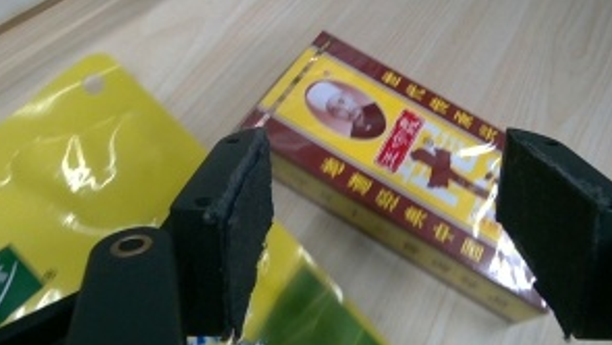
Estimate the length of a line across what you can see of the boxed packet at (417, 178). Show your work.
True span ≈ 6.1 cm
Edges: (379, 240), (461, 108)
Span in the image = √((461 - 379)² + (240 - 108)²) = 155 px
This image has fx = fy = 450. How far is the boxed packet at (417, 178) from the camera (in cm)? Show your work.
Distance = focal length · true span / span in the image = 450 · 6.1 / 155 = 17.7 cm
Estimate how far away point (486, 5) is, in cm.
25.3
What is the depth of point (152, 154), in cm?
15.1
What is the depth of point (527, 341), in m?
0.16
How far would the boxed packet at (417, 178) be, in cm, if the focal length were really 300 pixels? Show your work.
Distance = focal length · true span / span in the image = 300 · 6.1 / 155 = 11.8 cm
